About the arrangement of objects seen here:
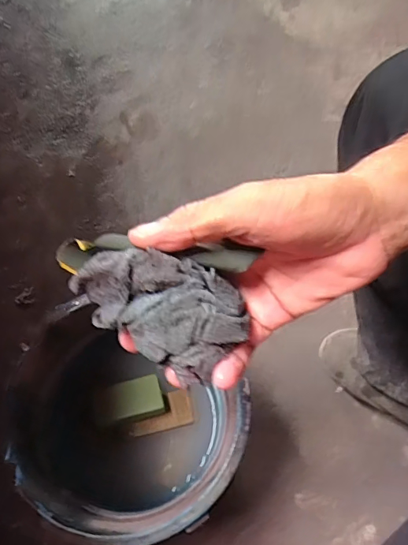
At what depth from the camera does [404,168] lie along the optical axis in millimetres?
274

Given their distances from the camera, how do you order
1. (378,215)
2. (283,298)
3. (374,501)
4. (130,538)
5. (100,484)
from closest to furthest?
(378,215) < (283,298) < (130,538) < (100,484) < (374,501)

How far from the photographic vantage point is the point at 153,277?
0.831ft

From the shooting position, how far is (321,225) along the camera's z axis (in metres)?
0.254

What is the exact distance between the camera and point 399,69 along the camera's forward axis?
380 mm

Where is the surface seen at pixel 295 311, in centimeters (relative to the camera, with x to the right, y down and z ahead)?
(5.7, 2.5, 29.9)

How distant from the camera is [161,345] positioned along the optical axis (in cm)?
26.2

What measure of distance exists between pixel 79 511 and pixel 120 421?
12.6 centimetres

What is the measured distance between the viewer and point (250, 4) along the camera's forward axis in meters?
0.908

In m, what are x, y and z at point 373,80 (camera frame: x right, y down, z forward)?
(0.131, -0.148, 0.389)

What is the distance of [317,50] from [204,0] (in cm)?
24.7

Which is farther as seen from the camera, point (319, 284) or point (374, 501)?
point (374, 501)

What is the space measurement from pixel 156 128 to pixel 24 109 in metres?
0.254

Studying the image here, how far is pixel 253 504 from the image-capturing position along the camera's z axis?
0.650 metres

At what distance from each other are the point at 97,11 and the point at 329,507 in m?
0.942

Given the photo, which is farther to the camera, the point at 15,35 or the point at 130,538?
the point at 15,35

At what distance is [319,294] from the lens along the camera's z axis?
0.289 metres

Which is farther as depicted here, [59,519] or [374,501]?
[374,501]

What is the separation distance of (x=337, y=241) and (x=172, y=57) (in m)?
0.776

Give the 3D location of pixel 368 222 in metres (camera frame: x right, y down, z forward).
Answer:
(0.089, -0.026, 0.266)

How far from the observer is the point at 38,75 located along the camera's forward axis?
2.917 ft

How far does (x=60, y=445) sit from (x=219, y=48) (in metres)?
0.753

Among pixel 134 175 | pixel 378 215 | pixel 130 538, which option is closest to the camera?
pixel 378 215
